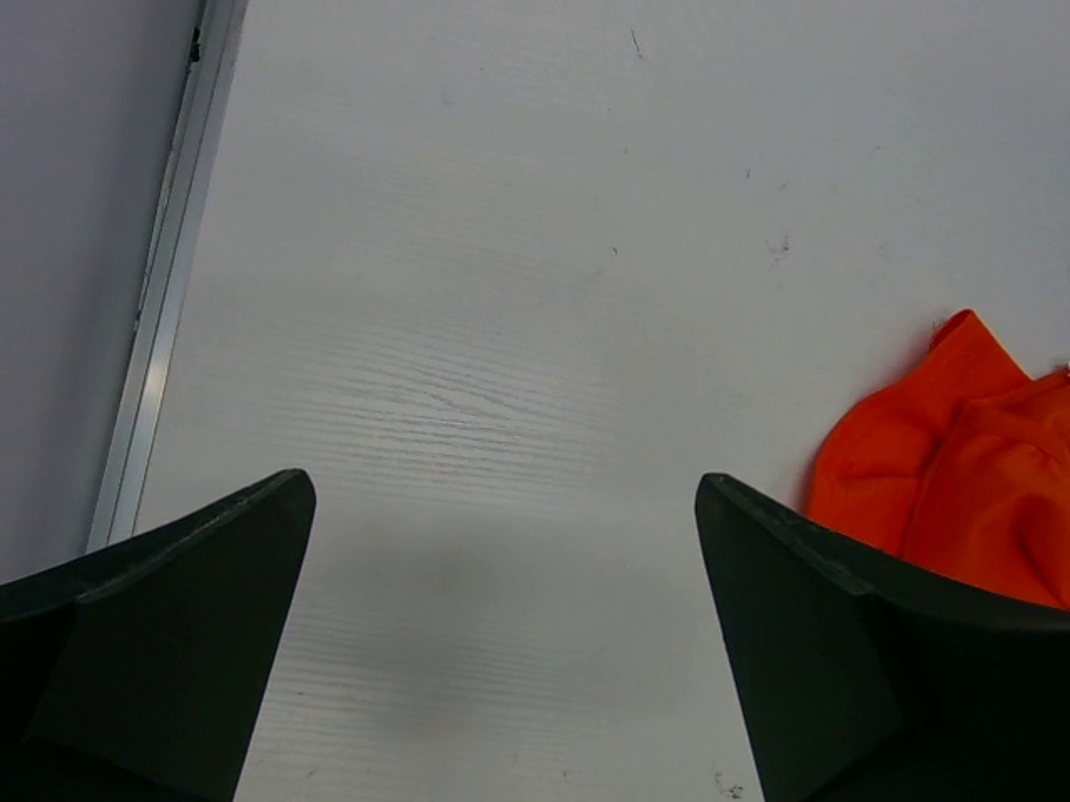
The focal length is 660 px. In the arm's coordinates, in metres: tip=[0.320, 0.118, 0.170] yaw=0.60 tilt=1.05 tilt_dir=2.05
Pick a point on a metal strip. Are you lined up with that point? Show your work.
Metal strip: at (198, 126)
Going straight down, the gripper lands at: (449, 500)
Offset right in the picture ≈ -0.121 m
Offset up in the picture ≈ 0.171 m
Picture right, in the arm's axes = (cos(yaw), sin(yaw)) = (cos(0.60), sin(0.60)) = (0.825, 0.565)
Picture up, in the arm's axes = (-sin(yaw), cos(yaw)) = (-0.565, 0.825)
Move = offset right × picture right + offset up × picture up = -0.121 × (0.825, 0.565) + 0.171 × (-0.565, 0.825) = (-0.196, 0.073) m
New position = tip + move = (0.320, 0.118) + (-0.196, 0.073) = (0.124, 0.191) m
Length of the move = √((-0.196)² + 0.073²) = 0.209 m
Lined up (within 0.02 m)? 0.209 ≥ 0.02, so no
